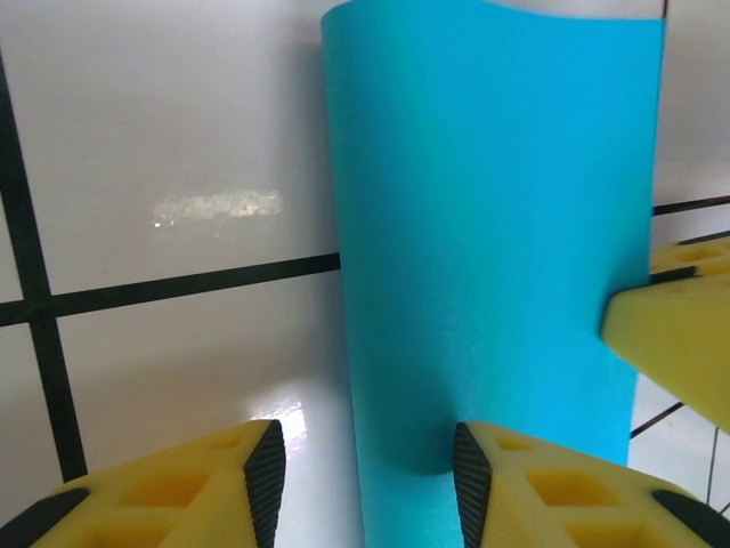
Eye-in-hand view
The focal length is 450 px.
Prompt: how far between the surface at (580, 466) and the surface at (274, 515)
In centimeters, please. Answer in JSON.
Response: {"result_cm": 5.6}

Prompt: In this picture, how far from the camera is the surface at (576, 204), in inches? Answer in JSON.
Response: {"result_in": 4.2}

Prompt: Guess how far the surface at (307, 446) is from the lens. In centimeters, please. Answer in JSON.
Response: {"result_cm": 11.1}

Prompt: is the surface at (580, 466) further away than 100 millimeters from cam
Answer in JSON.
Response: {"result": false}

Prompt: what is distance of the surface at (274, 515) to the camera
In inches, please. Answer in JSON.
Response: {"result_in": 3.4}

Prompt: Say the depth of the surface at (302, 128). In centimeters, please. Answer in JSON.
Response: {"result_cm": 9.7}

